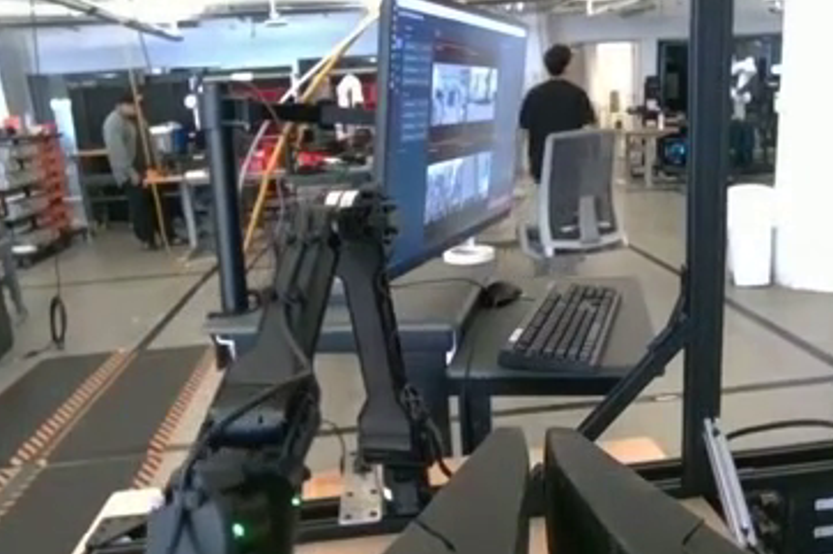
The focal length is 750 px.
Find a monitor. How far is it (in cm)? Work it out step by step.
Position in the image: (452, 49)
Edges: (445, 248), (454, 3)
Size in the image = √((454 - 445)² + (248 - 3)²) = 245 px
Physical size ≈ 37.4 cm
Depth = focal length · physical size / size in the image = 750 · 37.4 / 245 = 114.5 cm
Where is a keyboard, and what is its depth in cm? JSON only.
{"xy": [560, 336], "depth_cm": 120.2}
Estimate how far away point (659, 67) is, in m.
4.603
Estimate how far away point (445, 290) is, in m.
1.384
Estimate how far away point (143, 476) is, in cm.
254.4
